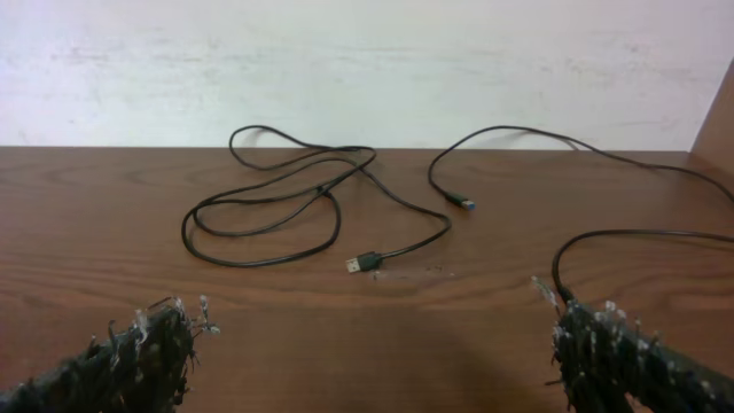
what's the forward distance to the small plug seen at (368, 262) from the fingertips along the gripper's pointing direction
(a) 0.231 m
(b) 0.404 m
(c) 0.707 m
(a)

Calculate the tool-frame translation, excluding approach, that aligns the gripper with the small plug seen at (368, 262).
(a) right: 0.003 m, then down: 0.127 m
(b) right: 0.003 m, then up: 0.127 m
(a)

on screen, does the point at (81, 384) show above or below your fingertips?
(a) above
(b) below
(b)

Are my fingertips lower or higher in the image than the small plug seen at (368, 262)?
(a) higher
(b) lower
(b)

